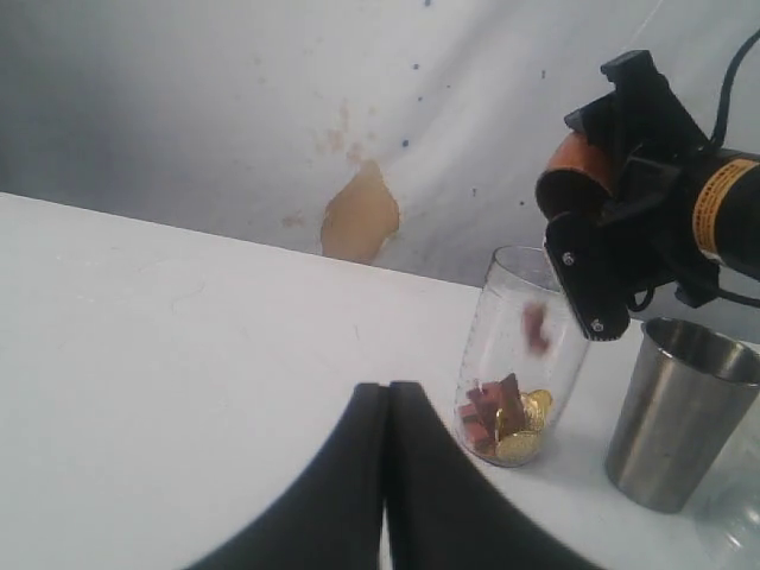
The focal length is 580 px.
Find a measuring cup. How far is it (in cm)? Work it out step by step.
Position in the image: (517, 358)
Endpoints: (467, 342), (578, 374)
Size in pixels = √((578 − 467)² + (374 − 342)²) = 116 px
Real size ≈ 7.9 cm
Distance from the camera = focal length × real size ÷ size in pixels = 580 × 7.9 ÷ 116 = 39.5 cm
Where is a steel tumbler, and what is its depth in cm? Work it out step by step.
Position in the image: (679, 410)
Endpoints: (658, 510), (709, 330)
Size in pixels = √((709 − 658)² + (510 − 330)²) = 187 px
Real size ≈ 14.0 cm
Distance from the camera = focal length × real size ÷ size in pixels = 580 × 14.0 ÷ 187 = 43.4 cm
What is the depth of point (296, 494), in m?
0.076
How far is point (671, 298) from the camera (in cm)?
85.8
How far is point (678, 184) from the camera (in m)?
0.296
